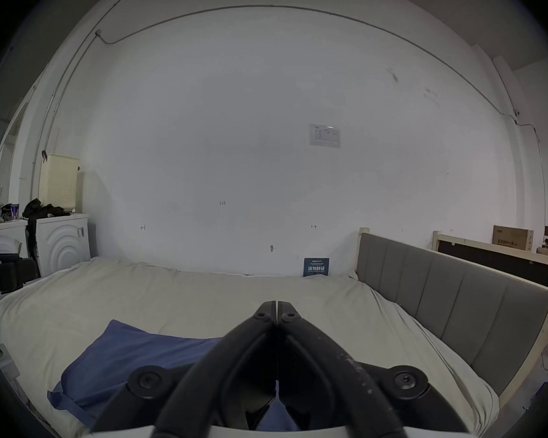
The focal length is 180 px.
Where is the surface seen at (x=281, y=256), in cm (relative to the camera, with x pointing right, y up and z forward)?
(5.2, -24.9, 121.6)

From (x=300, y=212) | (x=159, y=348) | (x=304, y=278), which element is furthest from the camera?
(x=300, y=212)

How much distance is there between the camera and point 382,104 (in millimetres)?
1174

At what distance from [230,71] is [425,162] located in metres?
1.800

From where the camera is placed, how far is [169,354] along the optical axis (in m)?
0.387

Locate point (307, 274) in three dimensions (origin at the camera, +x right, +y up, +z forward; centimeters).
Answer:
(23.1, -38.6, 122.5)

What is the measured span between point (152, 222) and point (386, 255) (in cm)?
152.2

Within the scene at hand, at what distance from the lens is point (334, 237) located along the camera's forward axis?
1220mm

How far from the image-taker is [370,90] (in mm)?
1165

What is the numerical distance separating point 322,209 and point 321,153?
0.391m

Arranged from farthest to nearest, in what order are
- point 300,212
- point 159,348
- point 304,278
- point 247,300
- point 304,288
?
point 300,212
point 304,278
point 304,288
point 247,300
point 159,348

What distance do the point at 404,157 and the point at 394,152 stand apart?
0.110 meters

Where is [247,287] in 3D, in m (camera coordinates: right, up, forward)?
(-0.149, -0.371, 0.953)

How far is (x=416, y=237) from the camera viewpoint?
1.239 m

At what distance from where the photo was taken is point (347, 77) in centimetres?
115.4

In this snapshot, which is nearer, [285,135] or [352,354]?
[352,354]

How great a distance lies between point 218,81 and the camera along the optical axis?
44.59 inches

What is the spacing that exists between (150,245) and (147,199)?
1.133 ft

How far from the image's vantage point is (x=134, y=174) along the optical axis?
45.59 inches

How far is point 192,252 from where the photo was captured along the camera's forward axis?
1.197 m

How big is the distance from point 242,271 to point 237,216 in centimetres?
37.4

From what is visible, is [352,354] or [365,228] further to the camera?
[365,228]
